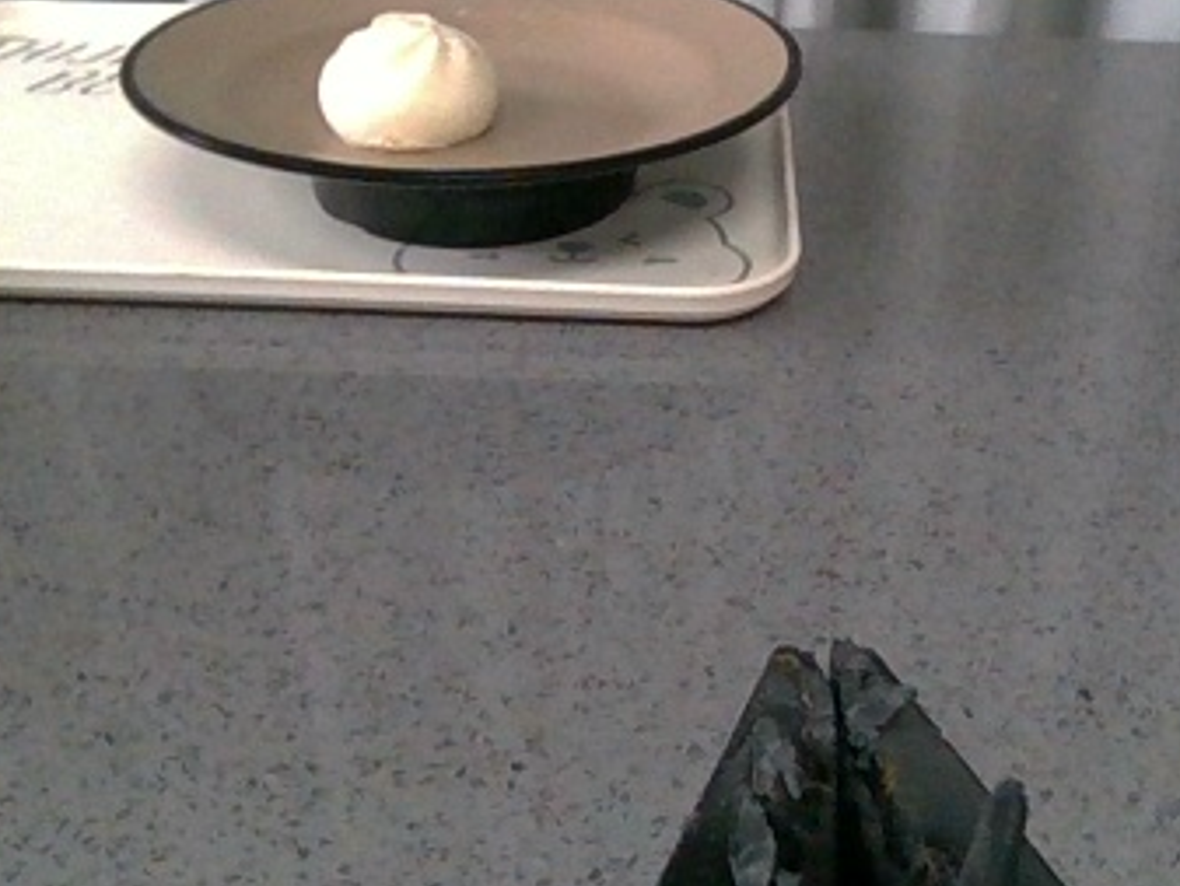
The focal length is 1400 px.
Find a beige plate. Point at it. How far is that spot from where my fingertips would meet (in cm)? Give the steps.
Where the fingertips would meet: pixel (786, 684), depth ≈ 10.0 cm
Beige plate: pixel (625, 71), depth ≈ 53.7 cm
Ahead = object depth - fingertip depth = 53.7 - 10.0 = 43.7 cm
Right of the fingertips ≈ -2.8 cm
Down from the fingertips ≈ -13.8 cm
Total distance = √(ahead² + right² + down²) = √(43.7² + (-2.8)² + (-13.8)²) = 45.9 cm
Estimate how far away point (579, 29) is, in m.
0.56
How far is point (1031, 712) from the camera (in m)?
0.28
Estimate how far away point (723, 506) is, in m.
0.34
